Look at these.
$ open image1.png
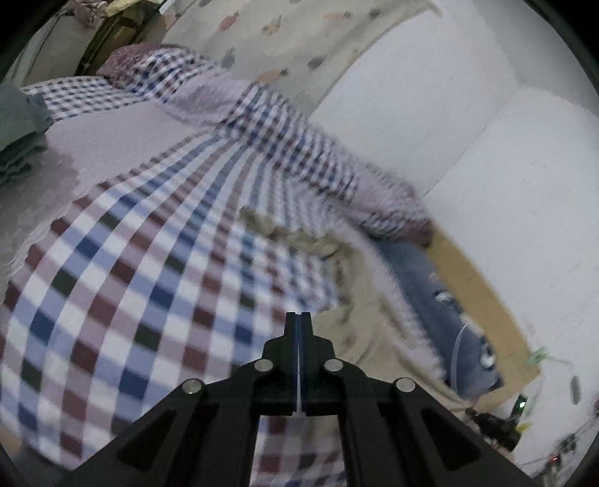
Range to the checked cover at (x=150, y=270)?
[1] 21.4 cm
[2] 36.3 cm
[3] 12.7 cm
1
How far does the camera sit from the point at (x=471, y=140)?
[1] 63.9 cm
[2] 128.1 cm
2
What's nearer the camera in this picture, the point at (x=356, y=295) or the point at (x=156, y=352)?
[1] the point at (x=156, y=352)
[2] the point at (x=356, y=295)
1
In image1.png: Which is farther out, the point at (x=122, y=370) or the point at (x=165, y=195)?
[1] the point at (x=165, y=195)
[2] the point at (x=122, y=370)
1
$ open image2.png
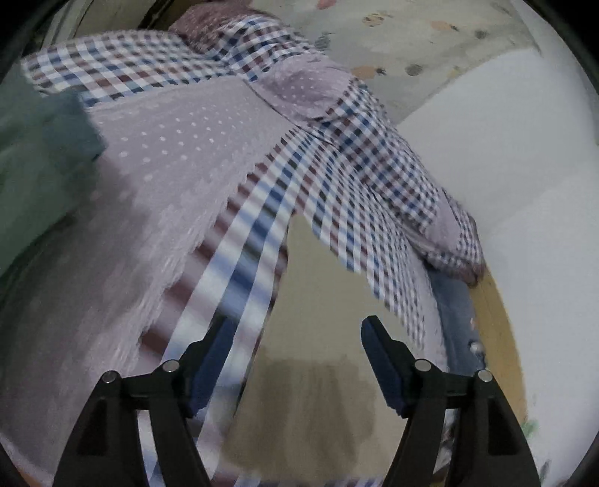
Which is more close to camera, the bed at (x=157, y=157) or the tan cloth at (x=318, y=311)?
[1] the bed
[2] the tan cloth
1
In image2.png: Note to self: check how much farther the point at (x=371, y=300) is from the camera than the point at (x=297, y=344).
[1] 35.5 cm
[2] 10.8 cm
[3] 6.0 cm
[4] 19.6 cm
4
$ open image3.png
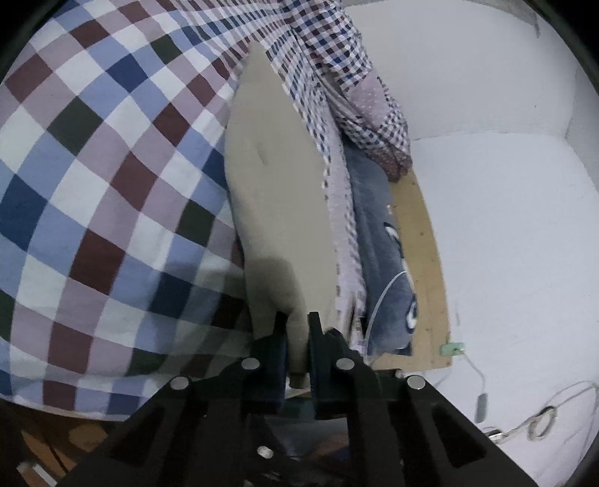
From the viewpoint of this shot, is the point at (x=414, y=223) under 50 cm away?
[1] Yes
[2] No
2
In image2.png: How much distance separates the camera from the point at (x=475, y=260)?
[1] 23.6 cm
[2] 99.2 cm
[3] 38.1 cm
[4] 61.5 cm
2
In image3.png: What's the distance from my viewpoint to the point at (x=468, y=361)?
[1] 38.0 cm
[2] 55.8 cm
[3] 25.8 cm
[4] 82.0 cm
4
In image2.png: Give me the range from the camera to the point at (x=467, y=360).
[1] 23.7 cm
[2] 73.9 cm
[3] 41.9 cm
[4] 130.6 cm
2
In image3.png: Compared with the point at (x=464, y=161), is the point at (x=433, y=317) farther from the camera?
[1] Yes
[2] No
2
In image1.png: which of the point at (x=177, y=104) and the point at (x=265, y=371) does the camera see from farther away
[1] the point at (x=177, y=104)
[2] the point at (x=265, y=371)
1
